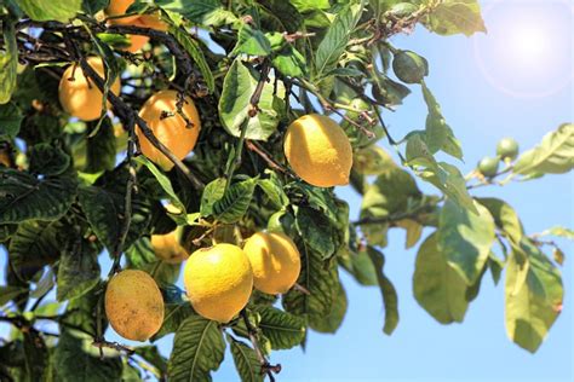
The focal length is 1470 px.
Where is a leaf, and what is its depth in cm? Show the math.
Location: (532, 297)
Opposite edges: (529, 351), (534, 246)
Size in the image = sqrt((534 - 529)**2 + (351 - 246)**2) = 105 px
Physical size ~ 12.4 cm
Depth = focal length * physical size / size in the image = 1470 * 12.4 / 105 = 173.6 cm
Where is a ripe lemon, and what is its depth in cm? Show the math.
Location: (168, 127)
Opposite edges: (166, 169), (171, 91)
Size in the image = sqrt((171 - 166)**2 + (169 - 91)**2) = 78 px
Physical size ~ 7.0 cm
Depth = focal length * physical size / size in the image = 1470 * 7.0 / 78 = 131.9 cm
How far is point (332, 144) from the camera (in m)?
1.197
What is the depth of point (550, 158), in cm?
176.9
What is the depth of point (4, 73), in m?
1.109
